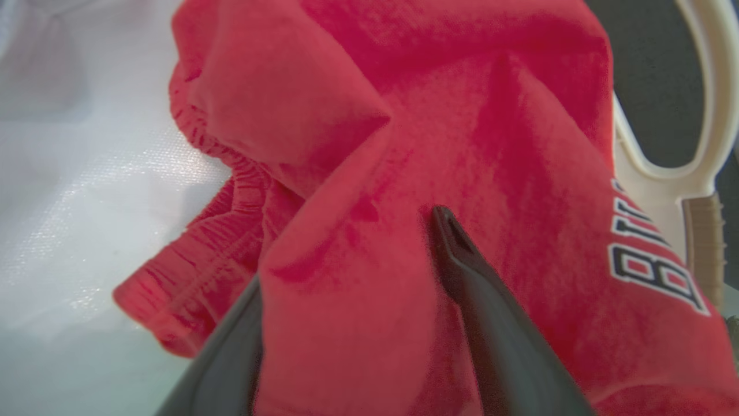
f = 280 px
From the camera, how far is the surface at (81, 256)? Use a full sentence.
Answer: The camera is separated from the surface at (81, 256) by 10.7 centimeters.
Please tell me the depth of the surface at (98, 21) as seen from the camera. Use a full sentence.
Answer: The surface at (98, 21) lies at roughly 8.1 centimeters from the camera.
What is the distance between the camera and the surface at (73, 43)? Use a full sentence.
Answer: The range from the camera to the surface at (73, 43) is 8.0 centimeters.
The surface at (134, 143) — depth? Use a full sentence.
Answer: Relative to the camera, the surface at (134, 143) sits at a depth of 11.1 centimeters.
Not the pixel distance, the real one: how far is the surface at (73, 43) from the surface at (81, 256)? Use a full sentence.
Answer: The real-world distance between the surface at (73, 43) and the surface at (81, 256) is approximately 8.0 centimeters.
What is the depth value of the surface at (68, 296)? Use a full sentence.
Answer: The estimated depth of the surface at (68, 296) from the camera is 10.6 centimeters.
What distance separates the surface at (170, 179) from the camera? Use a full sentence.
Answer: From where the picture was taken, the surface at (170, 179) is about 12.1 centimeters away.
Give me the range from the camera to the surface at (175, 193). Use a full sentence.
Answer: Measured from the camera, the surface at (175, 193) is 12.3 centimeters away.
